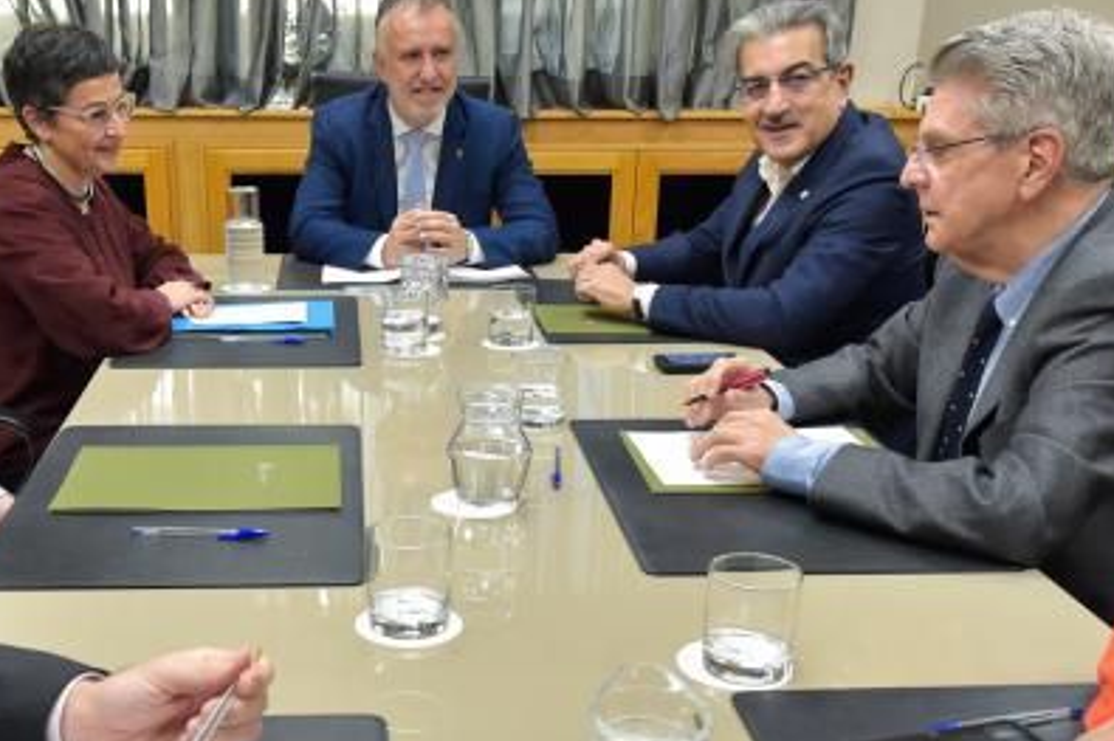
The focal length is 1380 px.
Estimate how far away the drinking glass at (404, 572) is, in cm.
144.1
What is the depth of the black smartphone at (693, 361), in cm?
255.7
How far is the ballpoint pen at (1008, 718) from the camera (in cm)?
123.4
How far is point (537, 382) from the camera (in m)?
2.201
